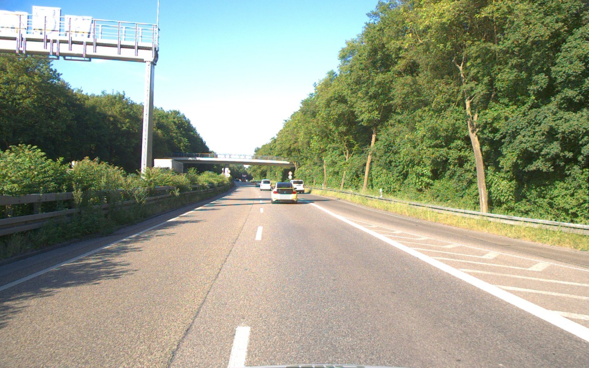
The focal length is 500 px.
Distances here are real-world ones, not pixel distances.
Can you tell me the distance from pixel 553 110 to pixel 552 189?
144 inches

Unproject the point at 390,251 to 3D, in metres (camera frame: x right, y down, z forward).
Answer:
(2.07, 1.52, 11.26)

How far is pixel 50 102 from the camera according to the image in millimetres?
62400

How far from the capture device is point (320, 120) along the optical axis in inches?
2448

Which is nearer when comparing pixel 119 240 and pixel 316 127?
pixel 119 240

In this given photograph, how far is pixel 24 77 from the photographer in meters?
58.8

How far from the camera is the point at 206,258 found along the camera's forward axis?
990 cm

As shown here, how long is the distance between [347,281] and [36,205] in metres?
8.69

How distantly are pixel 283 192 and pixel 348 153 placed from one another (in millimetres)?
28339

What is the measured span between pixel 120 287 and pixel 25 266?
9.08ft

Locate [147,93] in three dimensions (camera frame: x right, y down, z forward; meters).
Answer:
(-8.05, -4.41, 26.33)

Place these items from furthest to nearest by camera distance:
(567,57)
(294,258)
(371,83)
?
(371,83) → (567,57) → (294,258)

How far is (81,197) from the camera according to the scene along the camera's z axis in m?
12.8

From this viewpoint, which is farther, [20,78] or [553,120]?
[20,78]

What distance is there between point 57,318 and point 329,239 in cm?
869

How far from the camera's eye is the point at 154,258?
9.85 m

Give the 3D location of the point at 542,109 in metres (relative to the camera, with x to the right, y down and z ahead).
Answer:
(9.20, -2.57, 18.74)

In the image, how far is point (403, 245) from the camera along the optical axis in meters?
12.3

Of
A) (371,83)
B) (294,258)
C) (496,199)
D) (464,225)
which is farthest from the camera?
(371,83)

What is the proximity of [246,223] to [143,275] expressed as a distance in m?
9.83

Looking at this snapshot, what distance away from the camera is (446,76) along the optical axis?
95.5ft

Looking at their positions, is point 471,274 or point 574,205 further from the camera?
point 574,205

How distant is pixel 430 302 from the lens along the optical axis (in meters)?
6.36
